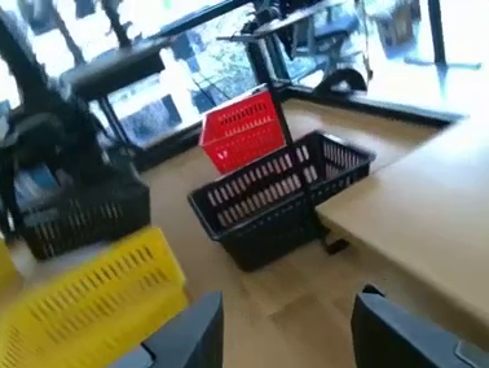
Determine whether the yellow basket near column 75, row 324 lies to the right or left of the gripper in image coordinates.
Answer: left
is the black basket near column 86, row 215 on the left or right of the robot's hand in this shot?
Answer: left
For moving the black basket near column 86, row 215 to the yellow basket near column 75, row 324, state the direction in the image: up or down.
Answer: down
